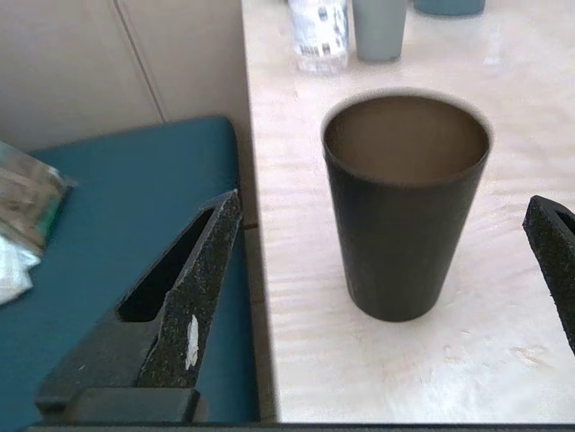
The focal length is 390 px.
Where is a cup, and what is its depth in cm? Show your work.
Position in the image: (405, 140)
Opposite edges: (397, 93), (434, 304)
Span in the image = √((434 − 397)² + (304 − 93)²) = 214 px
Actual span ≈ 12.0 cm
Depth = focal length × actual span / span in the image = 390 × 12.0 / 214 = 21.9 cm
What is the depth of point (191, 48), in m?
0.962
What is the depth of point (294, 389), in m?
0.203
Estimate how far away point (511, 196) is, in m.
0.311
